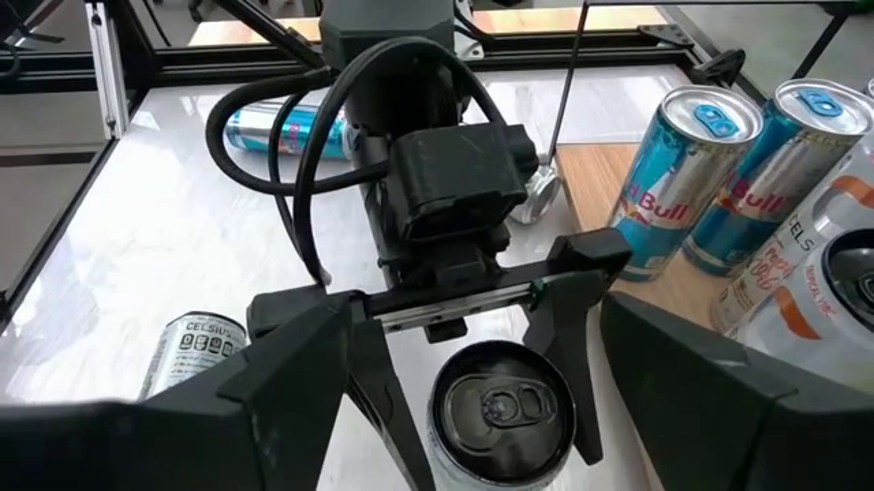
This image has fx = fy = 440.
Q1. How far should the hand move laterally to line up with the blue can at (250, 123)? Use a full sentence.
A1. Centering the tool tip on the blue can at (250, 123) calls for a sideways translation of 8.0 in to the left.

Q2. Identify whether the white canned beverage at (201, 338) is left or right of the gripper in the image. Use a full sentence.
A2. To grasp the white canned beverage at (201, 338), the jaws have to slide left.

Q3. Which way must you shift to be aligned with the black-topped can at (501, 422): left or right? Use a full sentence.
A3. To bring the tool in line with the black-topped can at (501, 422), nudge it right.

Q4. Is the black-topped can at (501, 422) still farther away than 1.8 in along the line the tool tip is pointing? (yes/no)
A4. No

Q5. How far is the blue can at (250, 123) from the tool's pointing line, up or down, in the wrist camera image? Use a full sentence.
A5. For the arm to point straight at the blue can at (250, 123), its up/down shift in the gripper's own frame is 0.5 in up.

Q6. Using the camera on the wrist, should the hand be nudged up or down to point right at the black-topped can at (501, 422)? Use a full sentence.
A6. In the gripper's camera frame, the direction toward the black-topped can at (501, 422) is down.

